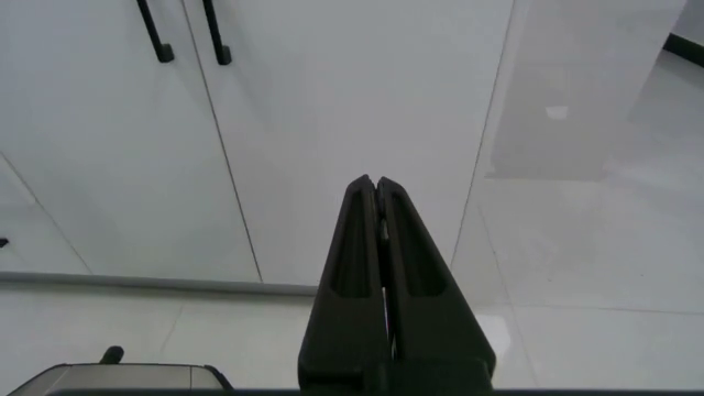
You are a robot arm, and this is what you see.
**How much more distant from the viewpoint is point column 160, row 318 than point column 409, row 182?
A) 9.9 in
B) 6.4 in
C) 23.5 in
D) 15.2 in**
A

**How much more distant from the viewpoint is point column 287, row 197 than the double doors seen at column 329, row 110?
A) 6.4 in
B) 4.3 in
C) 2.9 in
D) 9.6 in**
B

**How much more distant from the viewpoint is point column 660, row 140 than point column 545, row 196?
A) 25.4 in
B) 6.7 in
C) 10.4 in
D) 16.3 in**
B

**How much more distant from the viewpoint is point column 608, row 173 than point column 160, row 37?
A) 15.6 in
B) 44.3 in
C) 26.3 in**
C

